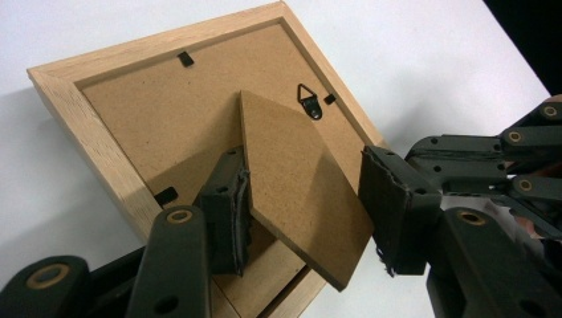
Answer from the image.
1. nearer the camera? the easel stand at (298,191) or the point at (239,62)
That would be the easel stand at (298,191).
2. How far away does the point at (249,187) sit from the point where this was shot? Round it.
It's 0.07 metres away.
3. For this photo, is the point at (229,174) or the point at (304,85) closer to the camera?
The point at (229,174) sits closer.
